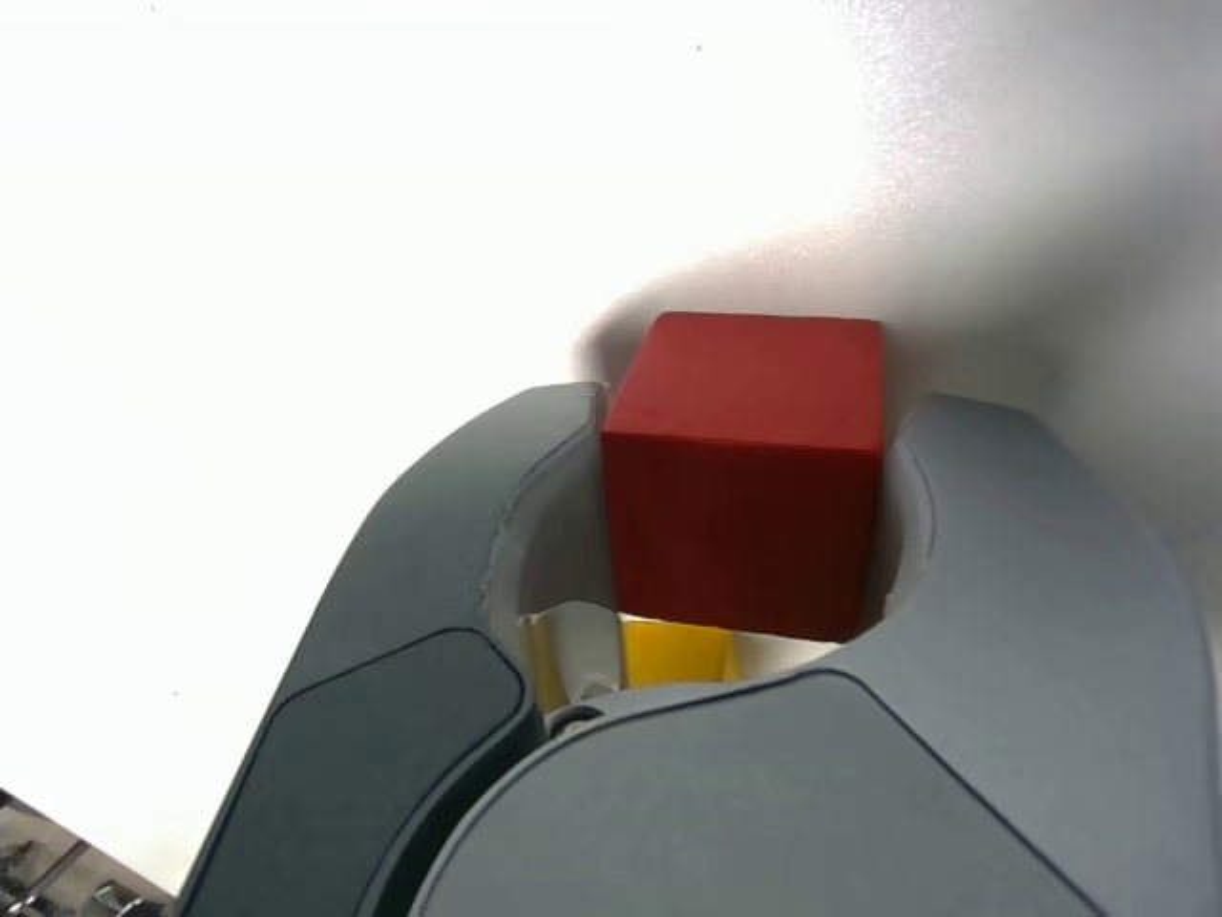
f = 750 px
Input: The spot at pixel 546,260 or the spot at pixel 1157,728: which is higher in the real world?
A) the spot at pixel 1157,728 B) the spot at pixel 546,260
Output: A
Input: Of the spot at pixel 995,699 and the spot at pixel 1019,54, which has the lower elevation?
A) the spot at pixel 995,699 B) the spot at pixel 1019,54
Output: B
